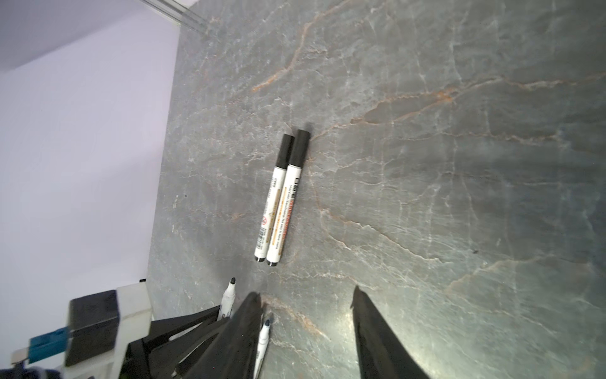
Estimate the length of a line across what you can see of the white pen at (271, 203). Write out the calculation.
Actual span ≈ 13.5 cm
Edges: (258, 261), (288, 134)
Apparent span = √((288 - 258)² + (261 - 134)²) = 130 px
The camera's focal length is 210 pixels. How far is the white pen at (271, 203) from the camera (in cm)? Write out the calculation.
Distance = focal length × actual span / apparent span = 210 × 13.5 / 130 = 21.8 cm
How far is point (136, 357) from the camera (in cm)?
19.5
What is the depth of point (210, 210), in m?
0.36
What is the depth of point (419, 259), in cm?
14.2
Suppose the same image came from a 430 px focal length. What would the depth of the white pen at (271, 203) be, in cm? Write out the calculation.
Distance = focal length × actual span / apparent span = 430 × 13.5 / 130 = 44.7 cm
